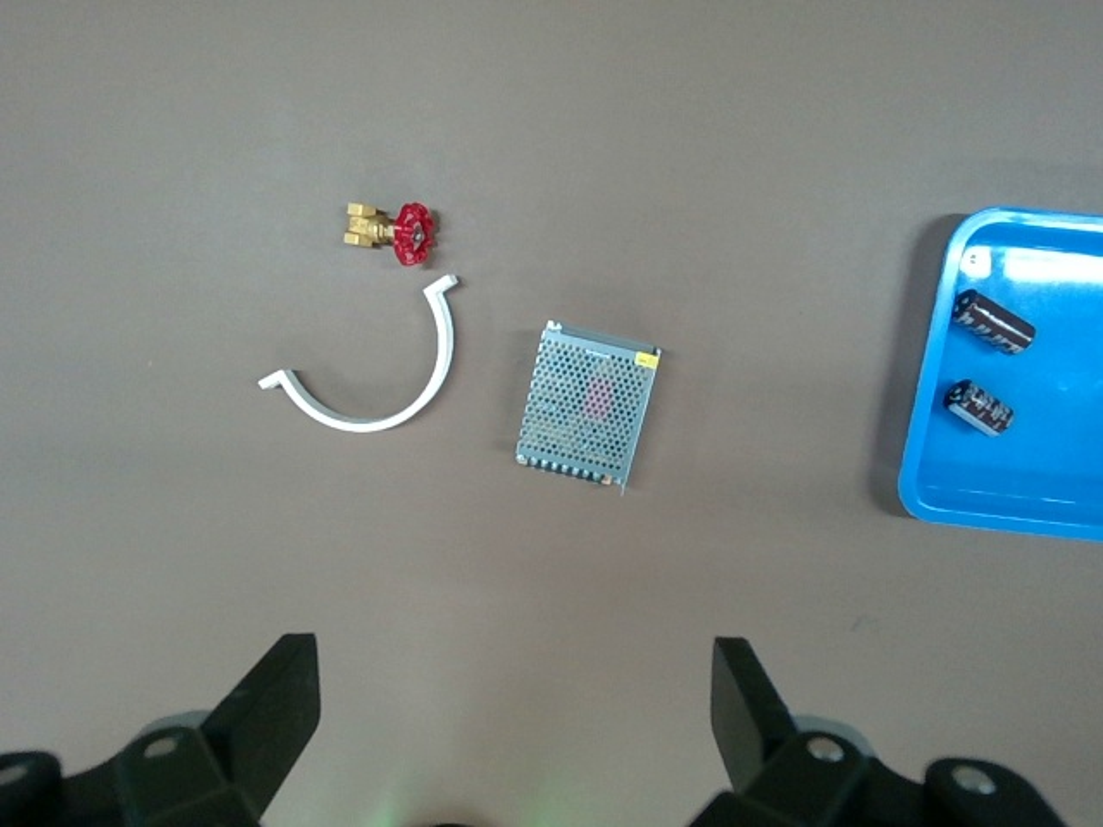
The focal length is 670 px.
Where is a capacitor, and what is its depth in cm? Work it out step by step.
Pixel: (986, 317)
Edge pixels: (955, 300), (1027, 343)
Apparent size = sqrt((1027 - 955)^2 + (343 - 300)^2) = 84 px
Real size ≈ 6.6 cm
Depth = focal length * real size / apparent size = 670 * 6.6 / 84 = 52.6 cm
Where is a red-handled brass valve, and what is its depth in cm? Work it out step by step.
Pixel: (373, 228)
Edge pixels: (345, 233), (431, 233)
Apparent size = 431 - 345 = 86 px
Real size ≈ 7.5 cm
Depth = focal length * real size / apparent size = 670 * 7.5 / 86 = 58.4 cm
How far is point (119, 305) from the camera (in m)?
0.61
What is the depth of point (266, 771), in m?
0.12
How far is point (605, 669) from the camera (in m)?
0.65
